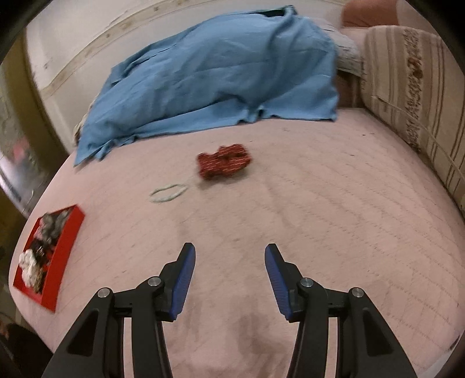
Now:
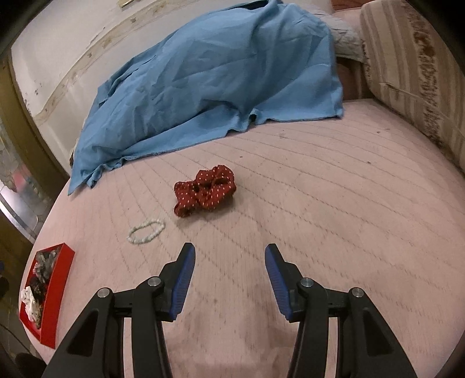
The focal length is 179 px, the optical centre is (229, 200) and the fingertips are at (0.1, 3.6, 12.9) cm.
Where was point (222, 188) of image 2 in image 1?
[240, 160]
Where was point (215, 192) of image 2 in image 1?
[234, 162]
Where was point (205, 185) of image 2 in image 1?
[224, 158]
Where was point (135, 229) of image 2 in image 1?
[157, 191]
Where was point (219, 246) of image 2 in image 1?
[233, 209]
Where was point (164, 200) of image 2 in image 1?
[185, 168]
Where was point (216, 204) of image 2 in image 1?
[235, 170]
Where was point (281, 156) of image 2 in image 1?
[285, 144]
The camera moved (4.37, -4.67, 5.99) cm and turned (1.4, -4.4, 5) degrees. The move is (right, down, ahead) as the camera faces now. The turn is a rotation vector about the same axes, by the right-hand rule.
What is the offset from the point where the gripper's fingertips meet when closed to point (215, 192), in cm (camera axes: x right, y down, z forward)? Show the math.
In image 1: (234, 162)
Lens distortion: small
Corrected for the turn = (234, 162) rotated by (-1.4, 4.4, -5) degrees = (245, 165)
Disparity in x = 245 - 215 = 30 px
Pixels from centre = 245 - 229 = 16 px
Depth = (focal length * move right - pixels from centre * move ahead) / disparity = (179 * 4.37 - 16 * 5.99) / 30 = (782.23 - 95.84) / 30 = 686.39 / 30 = 22.9 cm
Right of the camera = (x - centre x) * depth / focal length = (215 - 229) * 22.9 / 179 = -1.8 cm
Down from the camera = (y - centre y) * depth / focal length = (192 - 200) * 22.9 / 179 = -1.0 cm
From the fingertips = (right, down, depth) - fingertips = (-1.8, -1.0, 22.9) - (0.1, 3.6, 12.9) = (-1.9, -4.6, 10.0) cm
Between the fingers? no
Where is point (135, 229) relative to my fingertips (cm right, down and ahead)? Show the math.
In image 1: (157, 191)
Lens distortion: too large to triangulate
Depth: about 26.3 cm
Right of the camera: about -15.4 cm
Down from the camera: about 4.7 cm
From the fingertips = (right, down, depth) - fingertips = (-15.4, 4.7, 26.3) - (0.1, 3.6, 12.9) = (-15.5, 1.1, 13.4) cm
Between the fingers? no
